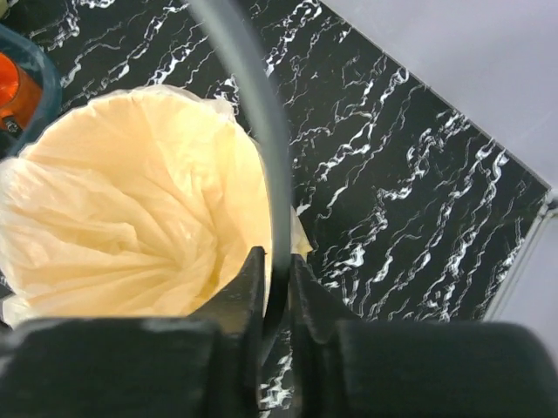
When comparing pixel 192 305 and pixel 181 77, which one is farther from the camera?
pixel 181 77

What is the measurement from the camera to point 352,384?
0.030 m

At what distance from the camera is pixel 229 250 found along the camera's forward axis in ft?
1.508

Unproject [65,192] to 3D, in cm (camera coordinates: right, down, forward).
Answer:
(-19.9, -1.9, 31.1)

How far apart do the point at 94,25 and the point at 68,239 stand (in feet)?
1.393

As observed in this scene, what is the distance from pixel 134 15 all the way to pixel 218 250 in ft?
1.402

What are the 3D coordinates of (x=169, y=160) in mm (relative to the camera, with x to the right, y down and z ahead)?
(-131, -61, 396)

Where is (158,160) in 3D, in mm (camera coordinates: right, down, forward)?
(-147, -62, 402)

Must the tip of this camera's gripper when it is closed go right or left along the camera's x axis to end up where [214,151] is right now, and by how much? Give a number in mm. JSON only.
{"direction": "left", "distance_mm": 68}

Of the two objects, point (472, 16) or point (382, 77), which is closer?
point (472, 16)

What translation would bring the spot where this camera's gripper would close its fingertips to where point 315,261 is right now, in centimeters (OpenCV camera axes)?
(5.7, 6.3, 42.6)

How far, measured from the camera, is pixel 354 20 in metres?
0.630

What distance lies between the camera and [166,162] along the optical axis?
1.321 ft

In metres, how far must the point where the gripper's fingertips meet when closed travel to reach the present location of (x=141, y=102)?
0.241

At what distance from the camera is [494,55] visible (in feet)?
1.726

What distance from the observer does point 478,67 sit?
55.9 centimetres

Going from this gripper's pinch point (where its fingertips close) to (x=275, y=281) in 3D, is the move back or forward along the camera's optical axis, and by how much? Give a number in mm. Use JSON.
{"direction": "back", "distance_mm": 25}

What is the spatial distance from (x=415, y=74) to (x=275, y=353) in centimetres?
56.7

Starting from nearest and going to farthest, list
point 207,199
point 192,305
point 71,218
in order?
point 71,218
point 192,305
point 207,199

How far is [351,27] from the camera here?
64.1 cm

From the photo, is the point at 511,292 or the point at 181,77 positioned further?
the point at 511,292

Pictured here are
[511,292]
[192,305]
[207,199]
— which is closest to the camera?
[192,305]

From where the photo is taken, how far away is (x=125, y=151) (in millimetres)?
368

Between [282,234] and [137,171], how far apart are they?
0.335 metres

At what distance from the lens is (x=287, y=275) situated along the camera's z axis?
124 millimetres

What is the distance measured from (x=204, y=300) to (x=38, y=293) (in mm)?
169

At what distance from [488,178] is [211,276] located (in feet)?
1.809
